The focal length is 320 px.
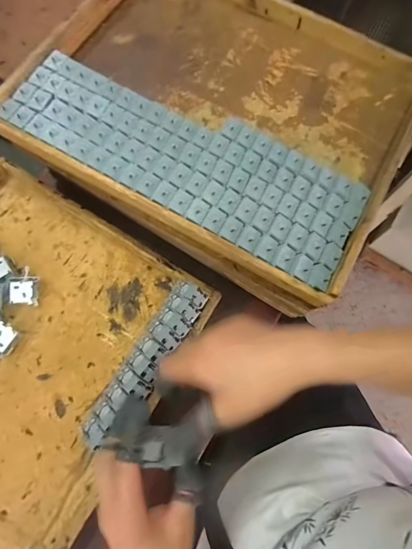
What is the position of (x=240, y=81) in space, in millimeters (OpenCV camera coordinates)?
(52, -286, 474)

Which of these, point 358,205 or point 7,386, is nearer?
point 358,205

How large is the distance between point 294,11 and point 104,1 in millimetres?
283

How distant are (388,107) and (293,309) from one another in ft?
1.095

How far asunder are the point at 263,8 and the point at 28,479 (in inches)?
29.88

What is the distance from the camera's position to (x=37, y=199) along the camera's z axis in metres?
0.511

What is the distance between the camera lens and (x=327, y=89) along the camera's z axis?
47.4 cm

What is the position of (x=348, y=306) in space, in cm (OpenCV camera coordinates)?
(55.4, 12.4, 122.3)

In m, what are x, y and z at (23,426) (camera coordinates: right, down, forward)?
(-0.246, 0.206, 0.450)

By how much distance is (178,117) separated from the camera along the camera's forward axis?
1.389 ft

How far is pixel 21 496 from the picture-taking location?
43.0 centimetres

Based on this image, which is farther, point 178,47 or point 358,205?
point 178,47

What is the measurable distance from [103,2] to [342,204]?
45.1 cm

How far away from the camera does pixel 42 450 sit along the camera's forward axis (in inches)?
17.59

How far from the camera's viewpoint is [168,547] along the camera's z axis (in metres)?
0.268

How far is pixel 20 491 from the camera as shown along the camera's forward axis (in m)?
0.432

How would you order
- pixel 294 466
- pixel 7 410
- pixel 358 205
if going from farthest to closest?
pixel 7 410, pixel 358 205, pixel 294 466

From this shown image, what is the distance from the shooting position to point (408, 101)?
18.10 inches

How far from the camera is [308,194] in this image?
15.94 inches

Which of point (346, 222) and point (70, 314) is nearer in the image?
point (346, 222)

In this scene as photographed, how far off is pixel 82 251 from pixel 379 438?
0.490 metres

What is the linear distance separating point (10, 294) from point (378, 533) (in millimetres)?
480

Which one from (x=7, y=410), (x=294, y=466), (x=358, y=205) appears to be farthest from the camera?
(x=7, y=410)
